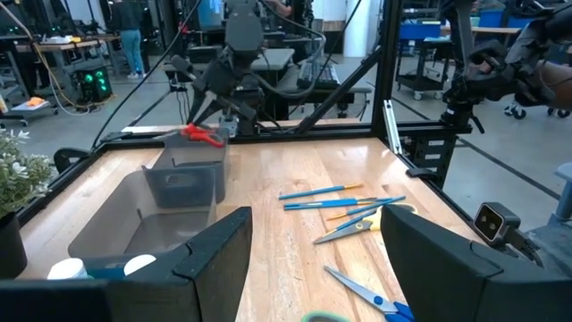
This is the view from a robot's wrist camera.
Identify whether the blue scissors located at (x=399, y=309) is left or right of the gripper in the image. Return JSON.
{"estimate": "right"}
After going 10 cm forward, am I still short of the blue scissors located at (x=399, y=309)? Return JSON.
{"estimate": true}
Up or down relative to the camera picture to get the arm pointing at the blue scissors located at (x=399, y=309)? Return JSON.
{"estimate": "down"}
